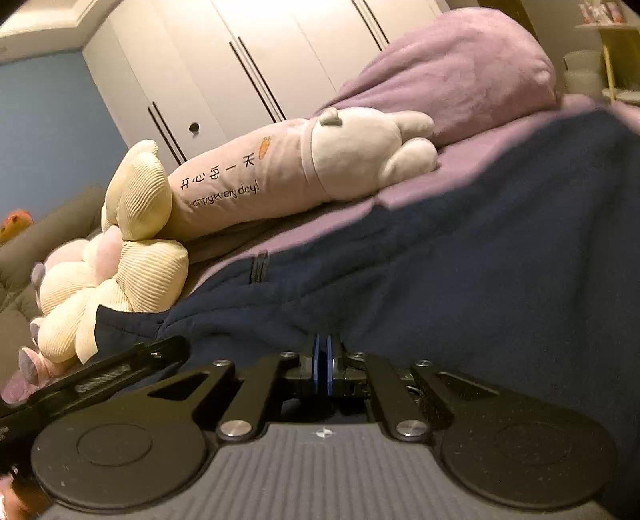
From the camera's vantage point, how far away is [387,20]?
49.56 inches

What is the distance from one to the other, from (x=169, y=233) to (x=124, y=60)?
89.21 inches

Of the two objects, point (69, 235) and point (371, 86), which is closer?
point (371, 86)

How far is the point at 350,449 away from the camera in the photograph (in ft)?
0.170

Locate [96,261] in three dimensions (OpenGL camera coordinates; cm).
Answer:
(-50.2, 2.5, -51.8)

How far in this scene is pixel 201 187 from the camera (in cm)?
44.1

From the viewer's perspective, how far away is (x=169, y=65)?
1524 mm

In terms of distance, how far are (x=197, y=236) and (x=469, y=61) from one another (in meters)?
0.574

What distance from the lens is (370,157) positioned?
0.369 m

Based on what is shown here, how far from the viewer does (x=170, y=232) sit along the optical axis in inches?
19.04

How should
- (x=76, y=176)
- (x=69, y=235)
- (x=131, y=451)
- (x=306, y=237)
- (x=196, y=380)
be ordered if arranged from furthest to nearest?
(x=76, y=176), (x=69, y=235), (x=306, y=237), (x=196, y=380), (x=131, y=451)

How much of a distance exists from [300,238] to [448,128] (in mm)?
300

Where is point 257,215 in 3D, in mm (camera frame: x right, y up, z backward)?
(-107, 90, -462)

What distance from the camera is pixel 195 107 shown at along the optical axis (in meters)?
1.709

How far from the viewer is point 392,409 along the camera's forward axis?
6.4 cm

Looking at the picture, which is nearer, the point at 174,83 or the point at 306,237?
the point at 306,237

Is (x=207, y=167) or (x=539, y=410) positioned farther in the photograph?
(x=207, y=167)

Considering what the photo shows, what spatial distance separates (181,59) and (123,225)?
182.7 cm

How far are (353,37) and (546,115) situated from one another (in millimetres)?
1525

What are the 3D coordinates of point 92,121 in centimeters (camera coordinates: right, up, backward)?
(-184.0, 120.0, -159.8)

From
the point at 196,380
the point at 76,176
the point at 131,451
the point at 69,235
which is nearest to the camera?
the point at 131,451

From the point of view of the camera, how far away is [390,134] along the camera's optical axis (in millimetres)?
371

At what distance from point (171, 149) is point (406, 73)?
2048 millimetres
